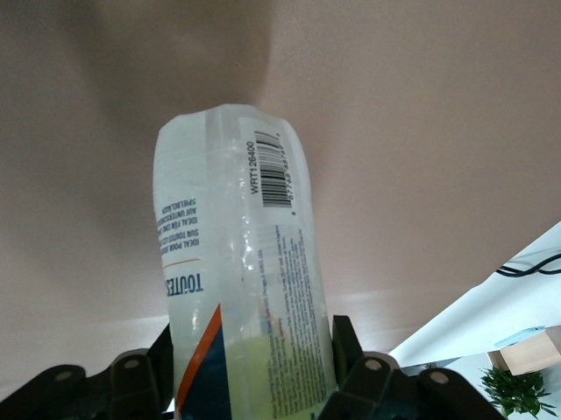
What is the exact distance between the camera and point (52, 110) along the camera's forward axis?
0.636 ft

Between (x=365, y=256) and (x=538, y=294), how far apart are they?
0.572 m

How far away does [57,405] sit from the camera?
0.095 meters

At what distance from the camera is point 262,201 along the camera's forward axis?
131 millimetres

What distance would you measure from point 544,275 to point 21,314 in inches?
32.15

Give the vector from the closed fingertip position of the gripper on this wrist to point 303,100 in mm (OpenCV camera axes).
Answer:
(24, -136, 55)

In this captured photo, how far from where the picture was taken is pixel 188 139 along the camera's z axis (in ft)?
0.439

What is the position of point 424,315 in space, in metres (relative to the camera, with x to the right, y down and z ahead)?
(0.283, 0.204, 0.675)

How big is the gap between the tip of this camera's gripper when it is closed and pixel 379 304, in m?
0.449

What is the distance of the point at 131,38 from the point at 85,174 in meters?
0.109

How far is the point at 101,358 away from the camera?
538 mm

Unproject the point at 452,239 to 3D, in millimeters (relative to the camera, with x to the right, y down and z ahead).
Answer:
(211, 32, 421)

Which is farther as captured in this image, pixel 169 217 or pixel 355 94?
pixel 355 94

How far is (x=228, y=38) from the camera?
0.179 m

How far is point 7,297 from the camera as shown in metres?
0.345

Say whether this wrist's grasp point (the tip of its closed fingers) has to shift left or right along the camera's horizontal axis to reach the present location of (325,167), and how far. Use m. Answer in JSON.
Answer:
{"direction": "right", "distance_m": 0.044}

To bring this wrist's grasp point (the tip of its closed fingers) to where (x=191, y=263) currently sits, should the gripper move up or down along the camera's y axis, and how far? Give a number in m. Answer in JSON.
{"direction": "up", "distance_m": 0.044}

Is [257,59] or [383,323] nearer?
[257,59]

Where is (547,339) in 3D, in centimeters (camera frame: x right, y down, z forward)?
(85.0, 40.7, 108.5)

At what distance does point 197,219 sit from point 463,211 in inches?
13.14

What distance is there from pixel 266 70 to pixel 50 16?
107mm

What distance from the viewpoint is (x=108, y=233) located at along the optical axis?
292 millimetres

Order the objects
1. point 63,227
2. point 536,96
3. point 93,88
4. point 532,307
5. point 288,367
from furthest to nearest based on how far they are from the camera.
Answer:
point 532,307 > point 63,227 > point 536,96 > point 93,88 > point 288,367

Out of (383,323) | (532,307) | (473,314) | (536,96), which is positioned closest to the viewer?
(536,96)

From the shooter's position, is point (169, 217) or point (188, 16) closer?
point (169, 217)

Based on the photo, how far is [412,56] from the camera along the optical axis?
0.680 ft

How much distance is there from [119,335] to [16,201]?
297mm
